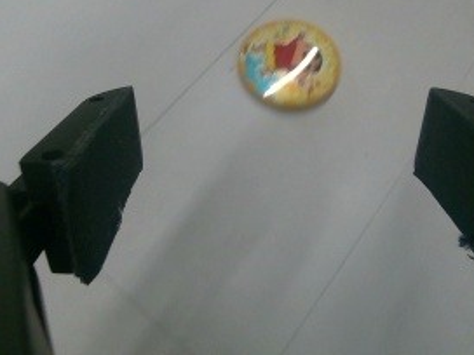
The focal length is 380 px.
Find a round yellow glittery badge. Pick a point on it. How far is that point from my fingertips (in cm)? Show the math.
Where the fingertips would meet: pixel (272, 130), depth ≈ 10.8 cm
Round yellow glittery badge: pixel (288, 54), depth ≈ 16.2 cm
Forward = object depth − fingertip depth = 16.2 − 10.8 = 5.4 cm
Right of the fingertips ≈ 0.9 cm
Down from the fingertips ≈ -3.5 cm
Total distance = √(forward² + right² + down²) = √(5.4² + 0.9² + (-3.5)²) = 6.5 cm
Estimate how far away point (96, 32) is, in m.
0.169
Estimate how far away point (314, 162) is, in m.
0.153
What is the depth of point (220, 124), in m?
0.157
